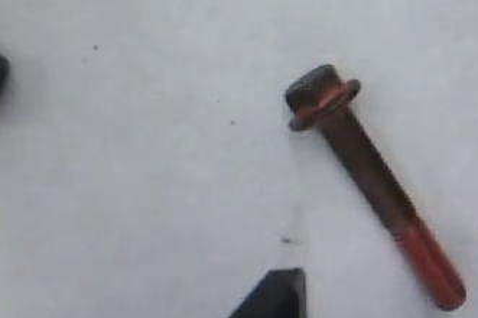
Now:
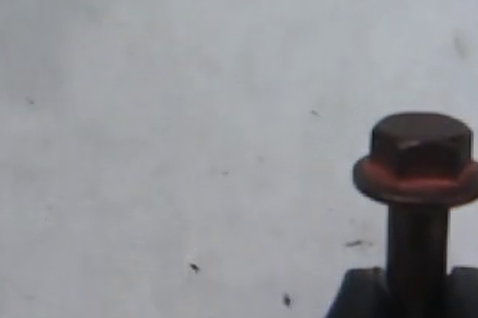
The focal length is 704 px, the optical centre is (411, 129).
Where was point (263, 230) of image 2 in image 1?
out of view
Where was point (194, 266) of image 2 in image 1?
out of view
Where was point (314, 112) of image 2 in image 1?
out of view
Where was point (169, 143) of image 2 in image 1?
out of view
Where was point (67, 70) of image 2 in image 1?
out of view
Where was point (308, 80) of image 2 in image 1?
out of view
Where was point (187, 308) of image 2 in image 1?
out of view
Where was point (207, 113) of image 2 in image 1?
out of view
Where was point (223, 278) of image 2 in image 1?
out of view
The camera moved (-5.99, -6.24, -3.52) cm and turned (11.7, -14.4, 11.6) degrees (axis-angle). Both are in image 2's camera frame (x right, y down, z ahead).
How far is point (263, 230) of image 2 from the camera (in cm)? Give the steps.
In image 1: out of view, so can't triangulate
Depth by eye ~ 23.5 cm
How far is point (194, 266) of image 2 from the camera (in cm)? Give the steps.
In image 1: out of view, so can't triangulate
Depth by eye ~ 23.7 cm
